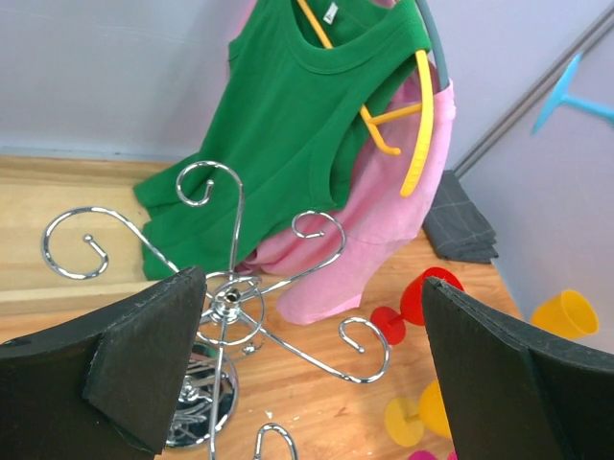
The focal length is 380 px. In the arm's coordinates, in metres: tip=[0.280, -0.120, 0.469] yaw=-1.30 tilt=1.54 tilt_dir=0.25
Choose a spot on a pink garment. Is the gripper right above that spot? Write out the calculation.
Pink garment: pixel (380, 220)
Going straight down, the gripper lands at: (190, 444)
Error right in the image ≈ 0.107 m
Error up in the image ≈ 0.150 m
Image right, in the arm's axes = (cos(yaw), sin(yaw)) = (cos(-1.30), sin(-1.30)) = (0.267, -0.964)
Image up, in the arm's axes = (-sin(yaw), cos(yaw)) = (0.964, 0.267)
Move = error right · image right + error up · image up = 0.107 · (0.267, -0.964) + 0.150 · (0.964, 0.267) = (0.173, -0.063) m
Target = tip + move = (0.280, -0.120) + (0.173, -0.063) = (0.453, -0.183) m
Length of the move = √(0.173² + (-0.063)²) = 0.184 m
Lined up (within 0.02 m)? 0.184 ≥ 0.02, so no
